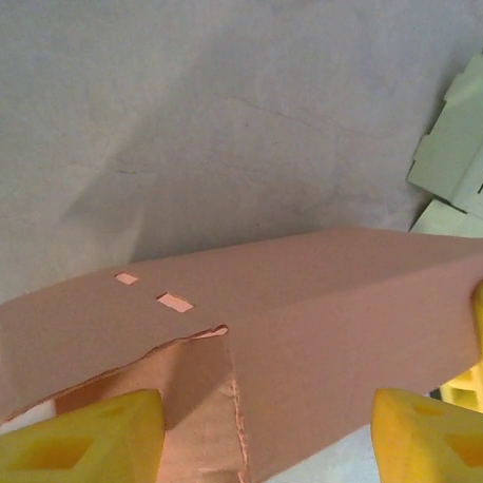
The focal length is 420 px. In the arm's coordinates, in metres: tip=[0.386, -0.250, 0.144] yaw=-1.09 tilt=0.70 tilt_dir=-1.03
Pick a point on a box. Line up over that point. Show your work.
Box: pixel (333, 306)
Spot straight below the gripper: (257, 402)
Error right in the picture ≈ 0.031 m
Error up in the picture ≈ 0.012 m
Picture right, in the arm's axes = (cos(yaw), sin(yaw)) = (cos(-1.09), sin(-1.09)) = (0.462, -0.887)
Picture up, in the arm's axes = (-sin(yaw), cos(yaw)) = (0.887, 0.462)
Move = error right * picture right + error up * picture up = 0.031 * (0.462, -0.887) + 0.012 * (0.887, 0.462) = (0.025, -0.022) m
New position = tip + move = (0.386, -0.250) + (0.025, -0.022) = (0.411, -0.272) m
Distance to move = sqrt(0.025^2 + (-0.022)^2) = 0.033 m
Lined up before moving (within 0.02 m)? 0.033 >= 0.02, so no
